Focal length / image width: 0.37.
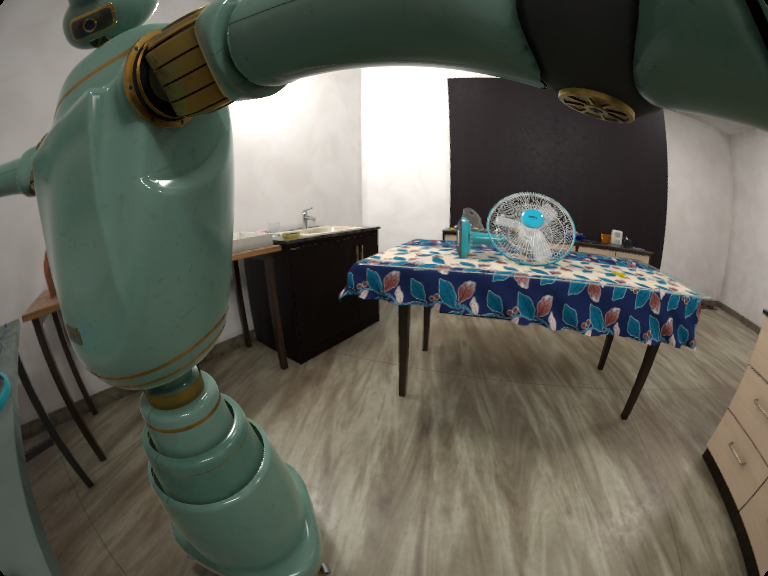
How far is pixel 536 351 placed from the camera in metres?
1.887

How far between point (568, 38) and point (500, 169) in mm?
2680

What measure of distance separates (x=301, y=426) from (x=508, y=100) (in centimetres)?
300.5

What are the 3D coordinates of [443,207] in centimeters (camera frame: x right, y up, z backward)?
(57.5, 77.8, -266.3)

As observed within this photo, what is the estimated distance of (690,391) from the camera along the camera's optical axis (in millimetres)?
1062

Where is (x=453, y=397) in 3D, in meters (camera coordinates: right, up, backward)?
(0.384, -0.604, -1.476)

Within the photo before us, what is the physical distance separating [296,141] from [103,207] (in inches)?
89.73

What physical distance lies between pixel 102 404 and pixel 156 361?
1.816 meters

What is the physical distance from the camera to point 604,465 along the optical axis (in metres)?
0.839

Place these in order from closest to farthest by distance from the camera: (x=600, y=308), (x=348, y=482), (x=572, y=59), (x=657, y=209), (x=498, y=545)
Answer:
(x=572, y=59), (x=498, y=545), (x=600, y=308), (x=348, y=482), (x=657, y=209)

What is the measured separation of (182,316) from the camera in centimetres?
28.5

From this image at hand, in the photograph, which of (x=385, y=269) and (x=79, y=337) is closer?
(x=79, y=337)

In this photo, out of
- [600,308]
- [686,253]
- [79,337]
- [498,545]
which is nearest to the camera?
[79,337]

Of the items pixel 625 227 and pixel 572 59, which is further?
pixel 625 227

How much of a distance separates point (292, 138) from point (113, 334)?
7.511 ft

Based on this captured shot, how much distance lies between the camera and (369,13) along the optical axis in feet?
0.301

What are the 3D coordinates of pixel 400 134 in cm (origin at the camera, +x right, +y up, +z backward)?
(16.5, 153.4, -259.0)

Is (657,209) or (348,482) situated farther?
(657,209)

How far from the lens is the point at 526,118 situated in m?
2.098

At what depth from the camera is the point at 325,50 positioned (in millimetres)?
122

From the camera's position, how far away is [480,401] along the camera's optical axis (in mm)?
1424

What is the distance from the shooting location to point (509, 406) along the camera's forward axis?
1356mm

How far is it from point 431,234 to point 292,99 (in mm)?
1814
